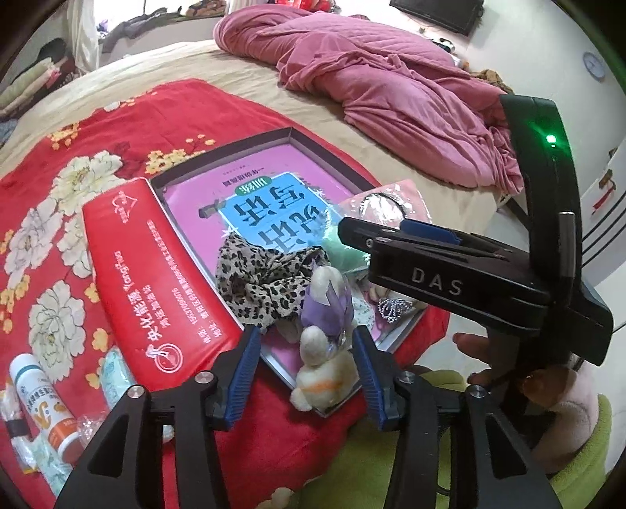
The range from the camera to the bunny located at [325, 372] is 5.8 in.
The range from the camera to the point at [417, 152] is 15.1 in.
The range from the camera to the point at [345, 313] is 5.9 in.
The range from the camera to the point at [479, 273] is 2.8 in.
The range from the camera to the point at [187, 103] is 15.0 in.
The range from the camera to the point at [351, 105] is 16.4 in.
